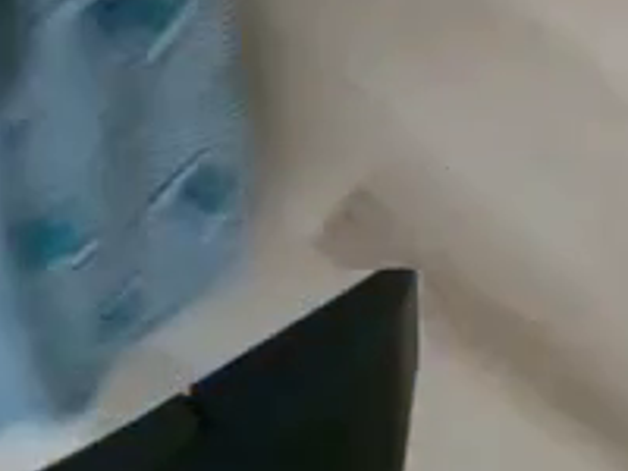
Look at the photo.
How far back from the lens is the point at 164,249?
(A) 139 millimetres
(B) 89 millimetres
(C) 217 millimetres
(C) 217 millimetres
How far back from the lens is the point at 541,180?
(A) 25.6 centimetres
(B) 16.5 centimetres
(A) 25.6 centimetres
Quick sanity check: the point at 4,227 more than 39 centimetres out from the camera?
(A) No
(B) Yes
(A) No
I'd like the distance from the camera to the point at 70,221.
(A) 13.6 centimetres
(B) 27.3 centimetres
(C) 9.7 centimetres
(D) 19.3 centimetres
(D) 19.3 centimetres
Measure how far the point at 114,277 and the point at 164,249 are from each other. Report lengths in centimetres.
1.3 centimetres
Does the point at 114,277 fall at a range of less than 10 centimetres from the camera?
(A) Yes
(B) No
(B) No
